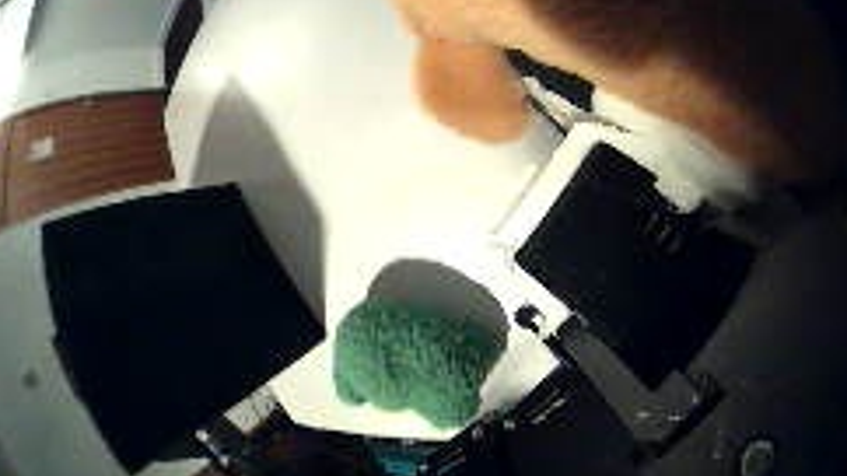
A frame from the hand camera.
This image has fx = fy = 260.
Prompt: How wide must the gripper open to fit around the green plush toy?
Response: 7.7 centimeters.

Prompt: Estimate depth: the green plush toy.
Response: 18.0 centimeters.

